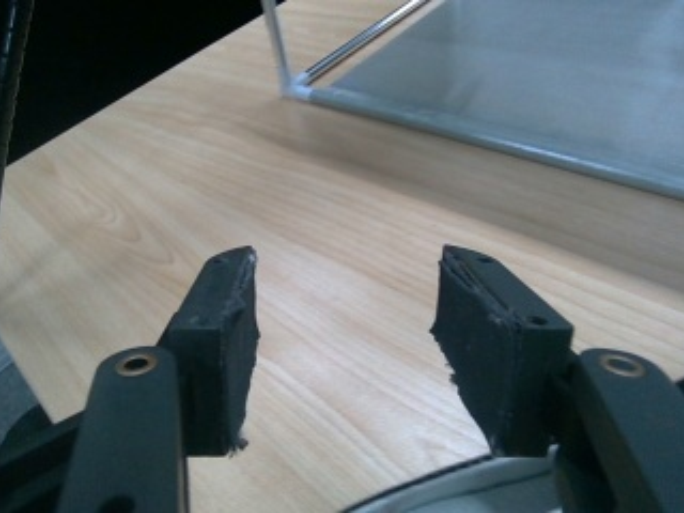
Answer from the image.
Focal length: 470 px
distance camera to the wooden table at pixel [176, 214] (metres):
0.313
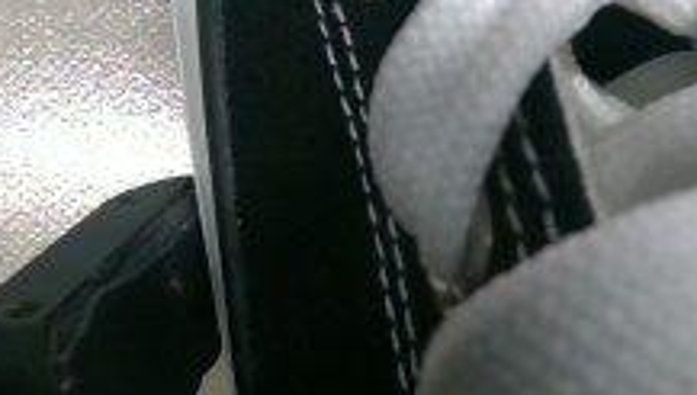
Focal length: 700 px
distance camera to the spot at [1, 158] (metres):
0.295
